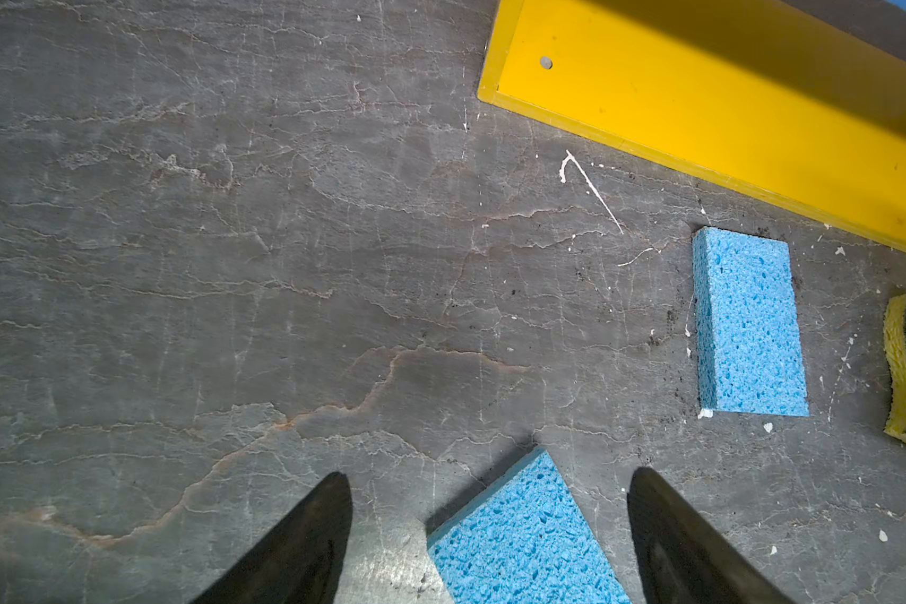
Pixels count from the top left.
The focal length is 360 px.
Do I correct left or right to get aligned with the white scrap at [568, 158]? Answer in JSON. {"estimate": "right"}
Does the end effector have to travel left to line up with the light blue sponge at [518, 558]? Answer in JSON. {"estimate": false}
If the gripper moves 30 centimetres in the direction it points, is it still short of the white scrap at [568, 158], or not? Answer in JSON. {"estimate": false}
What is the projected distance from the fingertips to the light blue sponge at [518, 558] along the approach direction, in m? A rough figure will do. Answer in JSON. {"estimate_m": 0.05}
